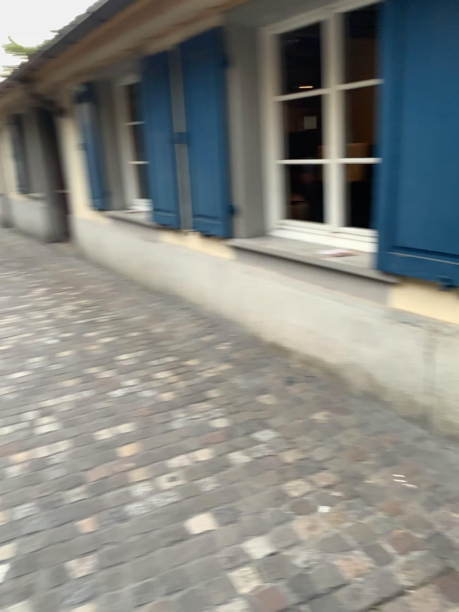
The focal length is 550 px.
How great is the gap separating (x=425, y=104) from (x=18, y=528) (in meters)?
2.19

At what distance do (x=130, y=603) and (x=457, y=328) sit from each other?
1.52 meters

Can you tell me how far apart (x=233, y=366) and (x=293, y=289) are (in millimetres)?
590

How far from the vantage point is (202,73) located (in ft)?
11.7

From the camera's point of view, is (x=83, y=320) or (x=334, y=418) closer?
(x=334, y=418)

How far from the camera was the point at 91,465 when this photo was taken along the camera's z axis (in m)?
2.39

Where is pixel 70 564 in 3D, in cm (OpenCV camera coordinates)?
(-53, 86, 185)

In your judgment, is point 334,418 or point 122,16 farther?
point 122,16

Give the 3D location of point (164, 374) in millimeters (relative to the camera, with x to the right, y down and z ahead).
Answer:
(-383, 403, 3242)

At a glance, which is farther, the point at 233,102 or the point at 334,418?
the point at 233,102

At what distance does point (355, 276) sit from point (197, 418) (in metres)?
1.04

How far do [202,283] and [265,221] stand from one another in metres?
0.77

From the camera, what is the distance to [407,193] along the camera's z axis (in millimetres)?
2226

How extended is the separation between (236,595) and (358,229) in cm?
195

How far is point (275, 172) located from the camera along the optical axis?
11.5ft

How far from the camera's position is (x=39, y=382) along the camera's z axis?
327cm

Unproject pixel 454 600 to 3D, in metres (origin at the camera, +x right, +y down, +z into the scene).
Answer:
(0.66, 0.87, 1.63)

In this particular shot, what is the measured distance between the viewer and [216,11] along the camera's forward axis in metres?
3.23

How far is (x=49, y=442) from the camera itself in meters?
2.60

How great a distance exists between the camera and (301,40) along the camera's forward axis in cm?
314

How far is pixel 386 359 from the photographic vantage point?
253 centimetres

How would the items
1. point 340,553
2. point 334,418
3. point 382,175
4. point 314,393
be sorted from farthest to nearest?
1. point 314,393
2. point 334,418
3. point 382,175
4. point 340,553

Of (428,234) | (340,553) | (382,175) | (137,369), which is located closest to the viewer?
(340,553)
